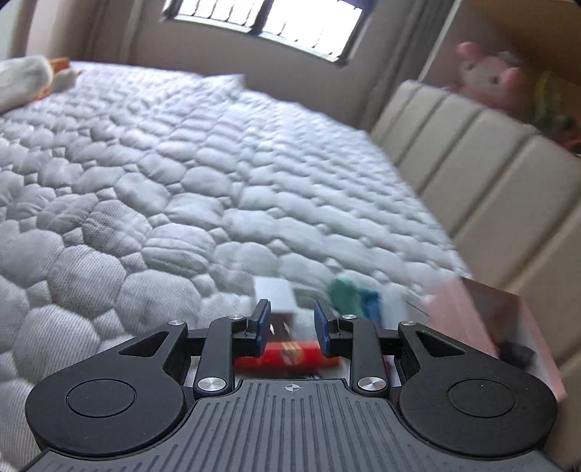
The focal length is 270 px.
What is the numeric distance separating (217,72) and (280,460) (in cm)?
199.8

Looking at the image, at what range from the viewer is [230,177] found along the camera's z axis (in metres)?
0.39

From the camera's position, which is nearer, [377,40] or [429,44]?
[429,44]

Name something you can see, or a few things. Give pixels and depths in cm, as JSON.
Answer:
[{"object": "red box", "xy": [287, 357], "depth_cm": 18.3}, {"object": "bed", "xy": [152, 175], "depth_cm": 31.9}, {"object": "pink box", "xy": [508, 326], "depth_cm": 32.0}]

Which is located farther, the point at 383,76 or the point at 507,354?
the point at 383,76

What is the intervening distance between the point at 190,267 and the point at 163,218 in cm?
7.4

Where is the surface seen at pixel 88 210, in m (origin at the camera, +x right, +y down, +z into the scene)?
(-0.212, -0.031, 0.224)

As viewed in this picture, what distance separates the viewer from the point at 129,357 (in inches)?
2.51

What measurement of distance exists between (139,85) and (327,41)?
147.2cm

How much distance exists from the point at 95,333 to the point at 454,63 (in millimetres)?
1353

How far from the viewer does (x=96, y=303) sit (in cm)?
16.8

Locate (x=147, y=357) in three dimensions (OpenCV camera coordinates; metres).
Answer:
(-0.042, 0.034, 0.066)

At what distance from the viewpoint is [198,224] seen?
28.6cm

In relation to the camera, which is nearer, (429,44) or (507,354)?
(507,354)

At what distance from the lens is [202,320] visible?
0.666ft

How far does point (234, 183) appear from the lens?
378 mm

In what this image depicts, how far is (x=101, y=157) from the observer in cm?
30.3

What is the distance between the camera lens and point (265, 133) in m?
0.60
